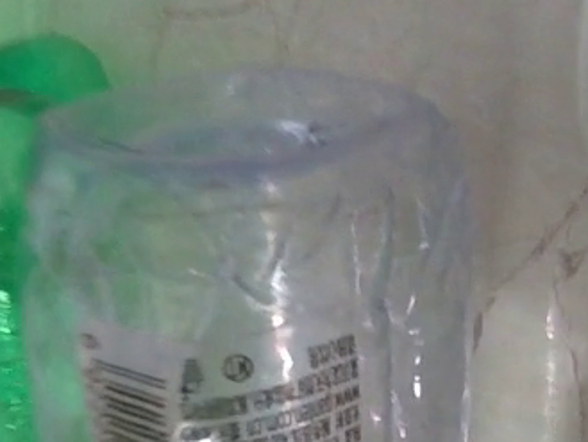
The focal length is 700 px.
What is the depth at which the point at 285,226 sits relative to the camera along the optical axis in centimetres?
7.5

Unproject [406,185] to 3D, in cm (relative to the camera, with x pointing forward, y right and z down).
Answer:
(8.5, 1.4, -0.4)

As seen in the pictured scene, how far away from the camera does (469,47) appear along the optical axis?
0.287 feet

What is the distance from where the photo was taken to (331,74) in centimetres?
9.9

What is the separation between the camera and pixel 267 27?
0.336ft

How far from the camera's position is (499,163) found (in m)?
0.09

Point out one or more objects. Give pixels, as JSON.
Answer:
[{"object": "clear crumpled bottle", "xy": [261, 428]}]

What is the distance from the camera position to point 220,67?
0.359ft

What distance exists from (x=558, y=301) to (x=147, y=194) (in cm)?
5.5

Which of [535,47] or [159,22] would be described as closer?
[535,47]

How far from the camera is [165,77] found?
11.6 centimetres

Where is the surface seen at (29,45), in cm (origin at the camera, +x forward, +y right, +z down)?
(11.1, -4.1, -2.7)

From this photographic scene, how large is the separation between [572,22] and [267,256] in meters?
0.04

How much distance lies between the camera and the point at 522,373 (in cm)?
9.9

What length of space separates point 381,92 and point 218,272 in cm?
3.6

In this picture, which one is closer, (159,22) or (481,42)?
(481,42)

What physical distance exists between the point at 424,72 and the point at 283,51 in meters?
0.02
